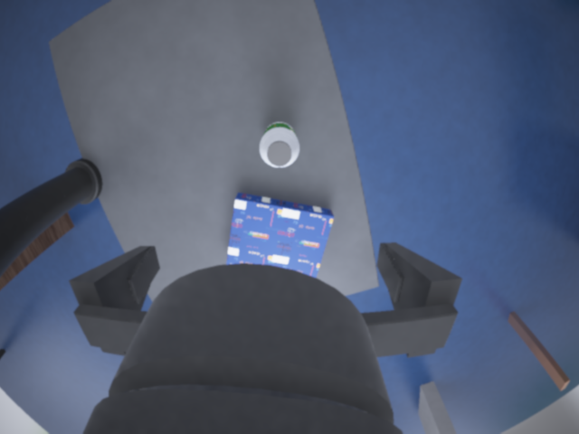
Would the bottle seen at (279, 148) be more than 20 centimeters from the camera in this shot?
yes

Do you think the surface at (465, 132) or the box seen at (279, 233) is closer to the camera?
Out of the surface at (465, 132) and the box seen at (279, 233), closest to the camera is the box seen at (279, 233).

If I drew a straight line from the box seen at (279, 233) to the bottle seen at (279, 148), how long would it be?
The segment joining the box seen at (279, 233) and the bottle seen at (279, 148) has a length of 20 centimeters.

Which sits further from the lens, the surface at (243, 181) or the surface at (32, 174)?
Between the surface at (32, 174) and the surface at (243, 181), the one lying at greater depth is the surface at (32, 174).

